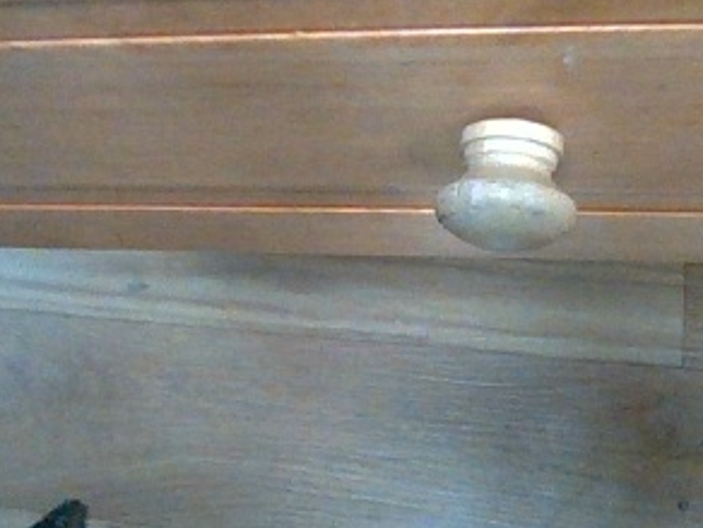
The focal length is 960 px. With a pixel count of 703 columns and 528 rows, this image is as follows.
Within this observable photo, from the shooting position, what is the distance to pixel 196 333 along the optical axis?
539mm

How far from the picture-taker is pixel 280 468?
50.2cm

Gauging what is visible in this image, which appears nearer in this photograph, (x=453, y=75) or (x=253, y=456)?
(x=453, y=75)

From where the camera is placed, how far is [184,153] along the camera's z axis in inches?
7.61

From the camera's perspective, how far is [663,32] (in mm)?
138

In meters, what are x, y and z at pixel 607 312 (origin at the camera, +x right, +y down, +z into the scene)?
(0.133, 0.025, 0.494)

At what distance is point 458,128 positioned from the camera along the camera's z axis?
17.1 centimetres

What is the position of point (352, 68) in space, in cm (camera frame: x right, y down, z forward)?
(0.0, -3.1, 15.5)

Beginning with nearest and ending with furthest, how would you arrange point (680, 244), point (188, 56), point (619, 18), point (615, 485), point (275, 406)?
point (619, 18)
point (188, 56)
point (680, 244)
point (615, 485)
point (275, 406)

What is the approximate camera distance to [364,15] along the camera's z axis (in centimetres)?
14.2

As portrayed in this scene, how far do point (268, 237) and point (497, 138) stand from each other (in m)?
0.085

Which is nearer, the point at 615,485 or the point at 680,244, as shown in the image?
the point at 680,244

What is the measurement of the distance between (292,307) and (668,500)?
0.724 feet

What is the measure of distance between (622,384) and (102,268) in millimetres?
301

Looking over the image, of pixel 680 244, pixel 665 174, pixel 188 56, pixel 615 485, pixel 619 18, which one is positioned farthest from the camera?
pixel 615 485

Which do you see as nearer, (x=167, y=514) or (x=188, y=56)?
(x=188, y=56)

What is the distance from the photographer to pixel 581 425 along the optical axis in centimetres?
47.6

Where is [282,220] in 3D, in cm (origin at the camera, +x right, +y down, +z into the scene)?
(-1.6, -1.0, 22.0)

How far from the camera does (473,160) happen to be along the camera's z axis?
0.544 feet

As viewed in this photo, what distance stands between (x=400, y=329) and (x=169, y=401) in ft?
0.439

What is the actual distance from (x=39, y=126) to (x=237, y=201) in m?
0.045

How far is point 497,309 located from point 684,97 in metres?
0.359

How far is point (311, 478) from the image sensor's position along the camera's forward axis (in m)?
0.497
